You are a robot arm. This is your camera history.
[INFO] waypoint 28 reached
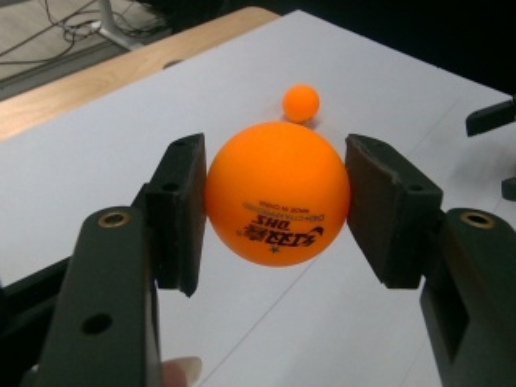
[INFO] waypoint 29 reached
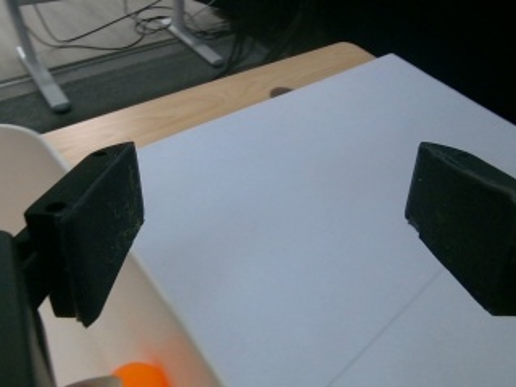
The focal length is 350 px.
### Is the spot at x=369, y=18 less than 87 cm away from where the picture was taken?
nope

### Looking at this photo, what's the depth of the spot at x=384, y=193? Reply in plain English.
Seen from the camera, the spot at x=384, y=193 lies at a depth of 40.1 cm.

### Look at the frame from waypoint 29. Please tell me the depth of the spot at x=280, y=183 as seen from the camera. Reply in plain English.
The distance between the camera and the spot at x=280, y=183 comes out to 38.8 cm.

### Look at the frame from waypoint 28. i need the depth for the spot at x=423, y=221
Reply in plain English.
Seen from the camera, the spot at x=423, y=221 lies at a depth of 7.9 cm.

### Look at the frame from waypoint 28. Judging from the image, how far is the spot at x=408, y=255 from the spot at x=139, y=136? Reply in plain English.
The spot at x=408, y=255 and the spot at x=139, y=136 sit about 32.2 cm from each other.

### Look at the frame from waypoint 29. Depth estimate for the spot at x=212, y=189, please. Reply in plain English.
The spot at x=212, y=189 sits 36.9 cm from the camera.

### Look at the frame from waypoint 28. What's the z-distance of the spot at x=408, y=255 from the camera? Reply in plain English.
The z-distance from the camera to the spot at x=408, y=255 is 8.3 cm.

